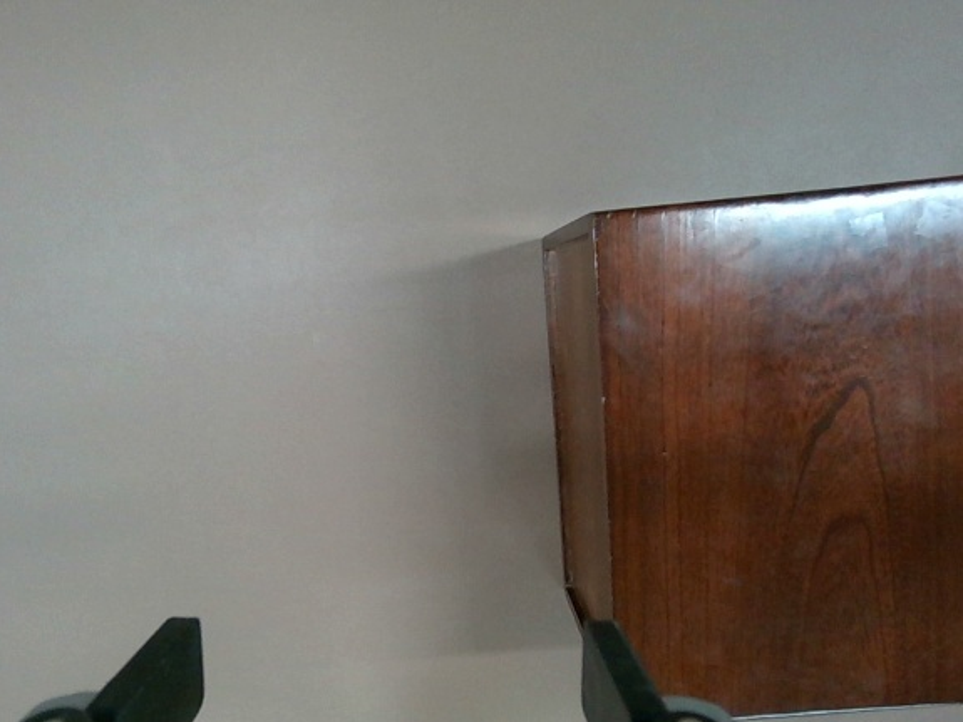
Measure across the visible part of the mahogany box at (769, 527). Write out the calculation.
Actual size ≈ 33.8 cm
Edge pixels: (751, 197), (780, 711)
Size in pixels = √((780 - 751)² + (711 - 197)²) = 515 px
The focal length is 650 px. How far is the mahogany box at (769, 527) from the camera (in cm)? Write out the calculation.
Depth = focal length · actual size / size in pixels = 650 · 33.8 / 515 = 42.7 cm
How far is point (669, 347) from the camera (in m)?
0.395
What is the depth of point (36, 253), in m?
0.602
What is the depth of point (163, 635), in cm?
13.9
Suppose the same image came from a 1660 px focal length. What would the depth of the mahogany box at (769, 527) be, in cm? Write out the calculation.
Depth = focal length · actual size / size in pixels = 1660 · 33.8 / 515 = 108.9 cm
